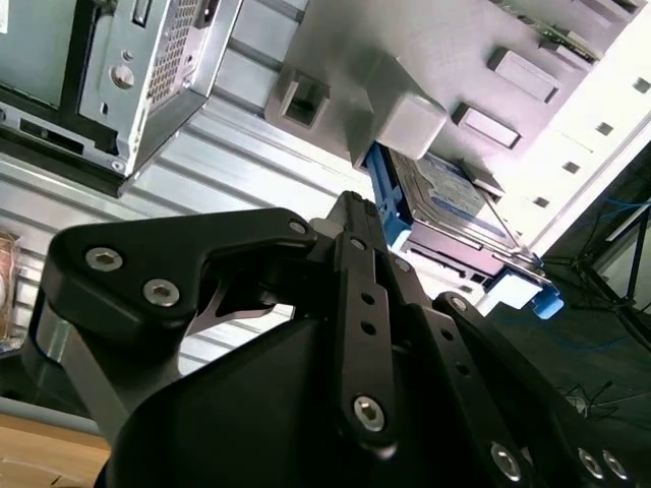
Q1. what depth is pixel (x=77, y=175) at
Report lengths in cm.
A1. About 18.3 centimeters from the camera.

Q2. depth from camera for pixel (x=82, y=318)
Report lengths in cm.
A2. Somewhere near 7.1 centimeters.

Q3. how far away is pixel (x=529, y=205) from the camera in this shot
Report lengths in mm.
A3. About 387 millimeters.

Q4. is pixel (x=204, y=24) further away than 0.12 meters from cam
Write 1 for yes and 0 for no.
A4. 1

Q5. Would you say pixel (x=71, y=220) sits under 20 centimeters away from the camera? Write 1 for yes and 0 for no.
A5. 0

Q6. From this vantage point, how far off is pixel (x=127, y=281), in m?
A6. 0.073 meters.

